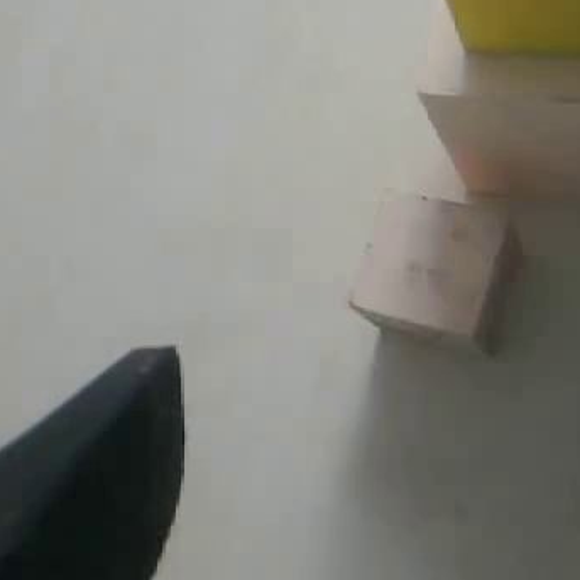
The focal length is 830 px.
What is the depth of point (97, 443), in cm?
8.9
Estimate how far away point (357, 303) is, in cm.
24.5
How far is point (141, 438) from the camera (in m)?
0.101
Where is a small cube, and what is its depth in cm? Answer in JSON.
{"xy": [440, 261], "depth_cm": 24.2}
